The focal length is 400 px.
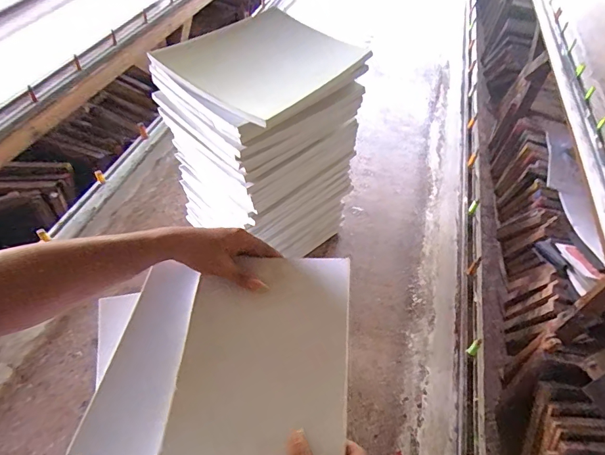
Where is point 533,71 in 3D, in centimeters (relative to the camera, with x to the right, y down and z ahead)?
(103.8, -70.0, 171.4)

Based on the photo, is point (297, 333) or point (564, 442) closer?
point (297, 333)

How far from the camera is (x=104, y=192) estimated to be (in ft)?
2.988

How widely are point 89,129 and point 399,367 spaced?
1.683 metres

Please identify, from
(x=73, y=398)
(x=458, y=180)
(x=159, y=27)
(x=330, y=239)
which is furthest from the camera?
(x=159, y=27)

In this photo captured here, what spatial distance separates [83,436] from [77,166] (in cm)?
136.7

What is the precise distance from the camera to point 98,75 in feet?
4.186

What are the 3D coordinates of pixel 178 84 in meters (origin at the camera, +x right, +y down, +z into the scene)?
(-0.183, -0.212, 0.588)

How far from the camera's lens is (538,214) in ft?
5.169

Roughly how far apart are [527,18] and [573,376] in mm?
1968

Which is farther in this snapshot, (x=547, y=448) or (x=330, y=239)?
(x=547, y=448)

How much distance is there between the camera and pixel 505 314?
1.576 m

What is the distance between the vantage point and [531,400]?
1.248m

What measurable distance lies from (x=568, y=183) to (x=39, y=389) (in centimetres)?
182.3

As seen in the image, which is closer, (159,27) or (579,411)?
(579,411)

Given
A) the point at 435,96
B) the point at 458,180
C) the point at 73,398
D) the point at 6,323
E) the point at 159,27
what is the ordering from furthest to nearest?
the point at 159,27, the point at 435,96, the point at 458,180, the point at 73,398, the point at 6,323

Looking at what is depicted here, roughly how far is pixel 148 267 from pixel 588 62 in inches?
64.37

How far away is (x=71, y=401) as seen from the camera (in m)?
0.679

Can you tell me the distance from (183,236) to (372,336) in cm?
43.1

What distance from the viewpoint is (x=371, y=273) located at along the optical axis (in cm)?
86.1

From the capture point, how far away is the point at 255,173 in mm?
597

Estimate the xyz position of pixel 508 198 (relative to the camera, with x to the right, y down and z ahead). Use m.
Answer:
(1.009, -0.144, 1.894)

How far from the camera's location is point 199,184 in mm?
798
